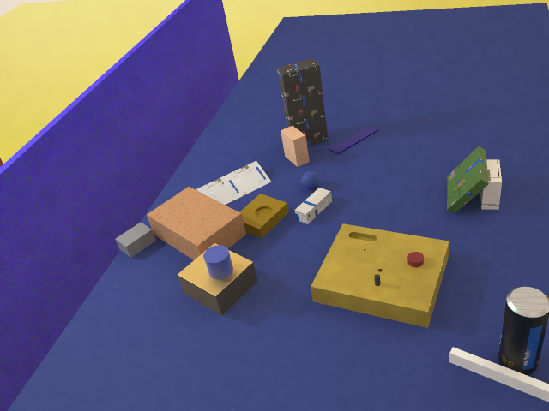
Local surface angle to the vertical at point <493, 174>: 90 deg
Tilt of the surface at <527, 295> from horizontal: 0 deg
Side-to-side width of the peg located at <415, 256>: 3 centimetres
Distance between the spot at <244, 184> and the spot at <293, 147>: 14 centimetres
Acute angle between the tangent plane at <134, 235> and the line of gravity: 89 deg
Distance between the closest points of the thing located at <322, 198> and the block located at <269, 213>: 3 centimetres
